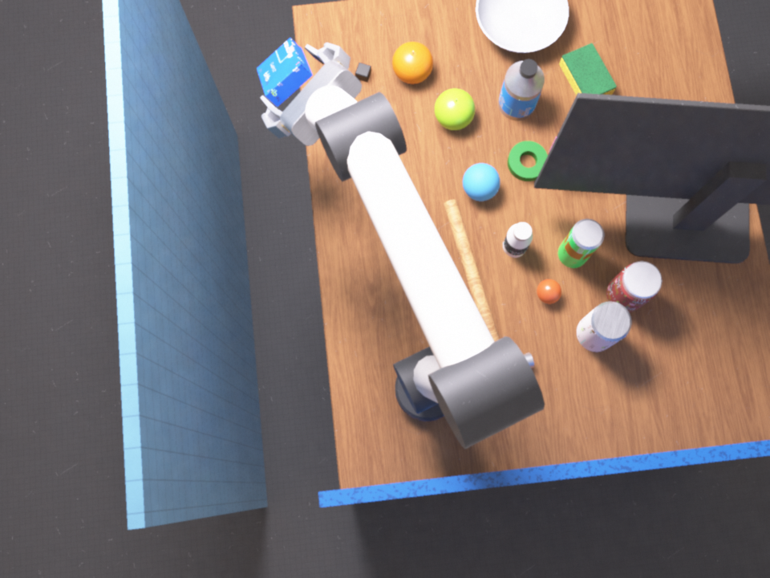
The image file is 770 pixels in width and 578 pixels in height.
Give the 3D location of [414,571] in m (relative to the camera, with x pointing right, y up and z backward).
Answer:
(0.068, -0.653, -2.050)

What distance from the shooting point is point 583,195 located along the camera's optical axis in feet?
5.277

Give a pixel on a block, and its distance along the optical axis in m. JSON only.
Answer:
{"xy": [363, 72], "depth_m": 1.637}

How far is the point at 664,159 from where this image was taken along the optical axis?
1341 mm

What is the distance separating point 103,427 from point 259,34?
1086 millimetres

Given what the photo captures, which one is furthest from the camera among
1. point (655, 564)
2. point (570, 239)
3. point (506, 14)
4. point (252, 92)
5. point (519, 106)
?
point (252, 92)

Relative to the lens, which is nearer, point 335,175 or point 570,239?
point 570,239

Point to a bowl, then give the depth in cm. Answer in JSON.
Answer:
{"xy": [522, 22], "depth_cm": 167.9}

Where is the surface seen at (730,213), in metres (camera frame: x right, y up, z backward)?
(0.620, 0.135, -1.589)

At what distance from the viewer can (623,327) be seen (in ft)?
4.697

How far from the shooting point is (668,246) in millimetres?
1577

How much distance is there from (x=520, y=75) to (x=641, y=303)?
438 mm

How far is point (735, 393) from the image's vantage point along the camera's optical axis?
5.017 feet

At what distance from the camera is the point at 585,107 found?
1.185m

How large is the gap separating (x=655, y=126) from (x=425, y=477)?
26.86 inches

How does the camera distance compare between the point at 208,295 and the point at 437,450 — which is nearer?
the point at 437,450

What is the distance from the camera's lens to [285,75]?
1.302 meters

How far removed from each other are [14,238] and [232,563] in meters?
0.975

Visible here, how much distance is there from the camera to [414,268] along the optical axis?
96.9 cm
